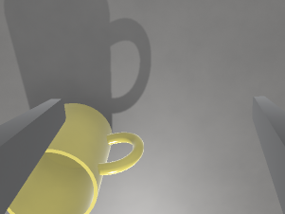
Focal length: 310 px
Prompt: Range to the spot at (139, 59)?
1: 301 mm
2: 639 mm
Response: 1

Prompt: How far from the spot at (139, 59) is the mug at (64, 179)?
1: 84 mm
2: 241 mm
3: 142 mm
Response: 3

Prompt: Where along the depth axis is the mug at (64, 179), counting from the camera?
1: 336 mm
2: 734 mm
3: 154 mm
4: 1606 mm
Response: 1

